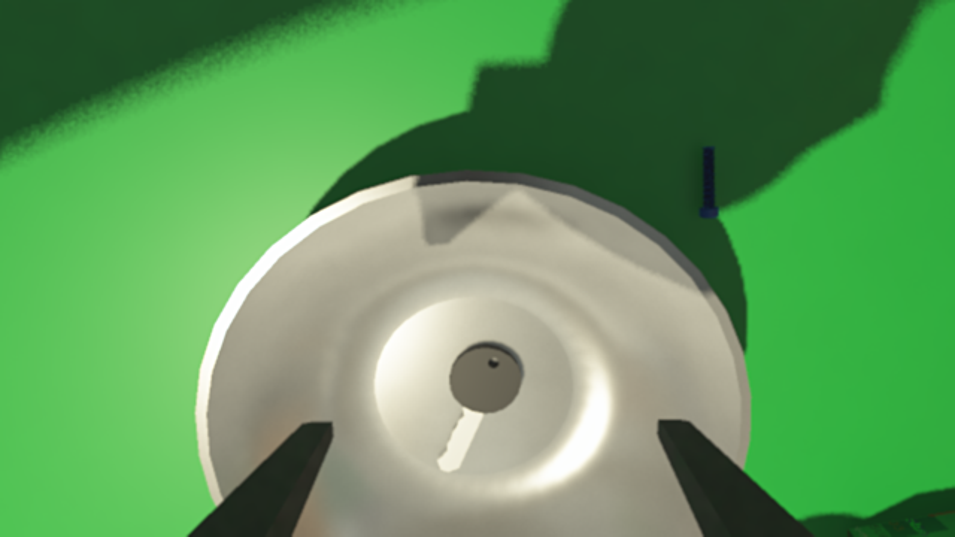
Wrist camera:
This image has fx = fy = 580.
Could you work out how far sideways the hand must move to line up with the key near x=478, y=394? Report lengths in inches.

left: 0.2 in

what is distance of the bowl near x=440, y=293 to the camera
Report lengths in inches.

roughly 7.8 in

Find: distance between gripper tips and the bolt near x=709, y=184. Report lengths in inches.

roughly 4.5 in

